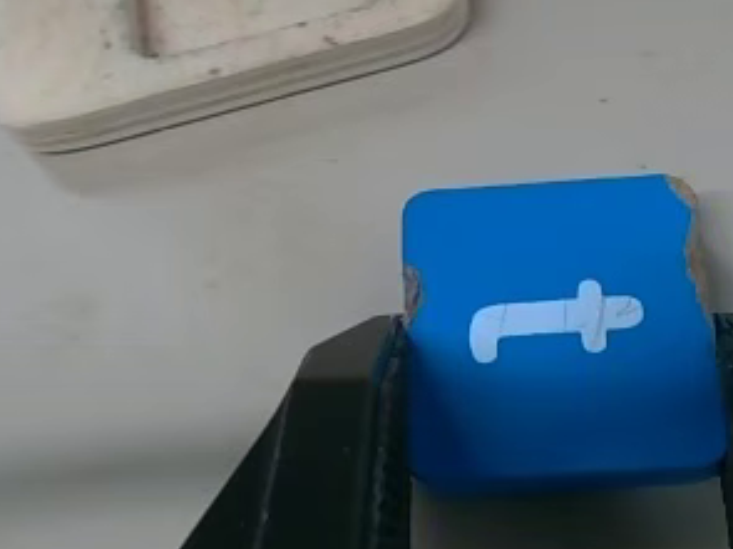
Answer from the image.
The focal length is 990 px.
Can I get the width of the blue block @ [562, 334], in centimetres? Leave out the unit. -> 2.8
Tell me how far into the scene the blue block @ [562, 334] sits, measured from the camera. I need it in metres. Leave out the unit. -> 0.092
